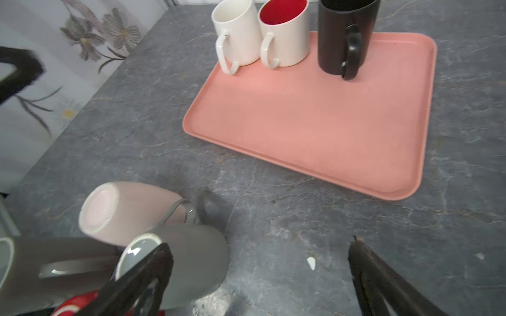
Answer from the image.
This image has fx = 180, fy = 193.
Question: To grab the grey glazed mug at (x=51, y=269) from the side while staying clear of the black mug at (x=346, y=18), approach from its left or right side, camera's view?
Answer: Left.

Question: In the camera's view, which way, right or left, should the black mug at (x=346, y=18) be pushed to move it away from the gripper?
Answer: Right.

